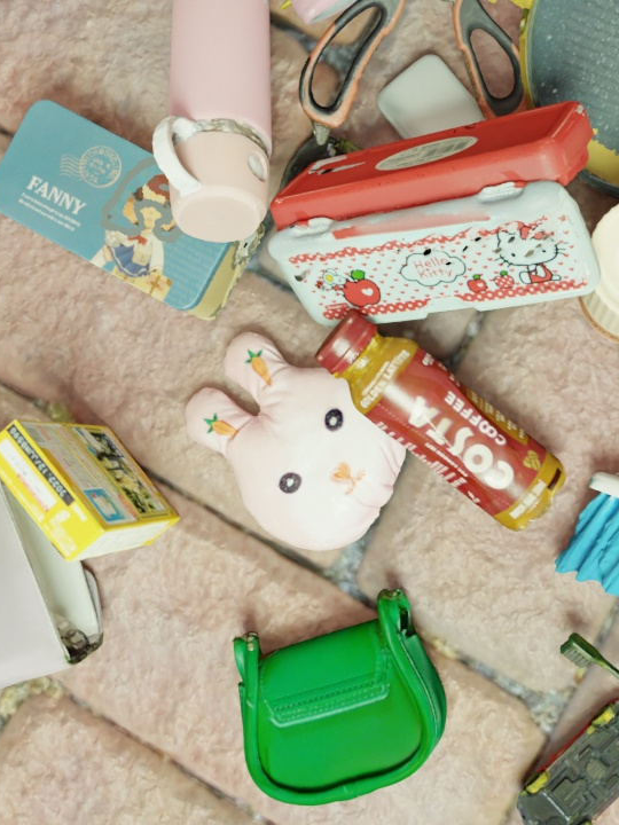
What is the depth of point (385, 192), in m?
0.69
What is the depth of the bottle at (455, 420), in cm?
67.3
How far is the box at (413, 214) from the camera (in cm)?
64.2
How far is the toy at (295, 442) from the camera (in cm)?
71.3
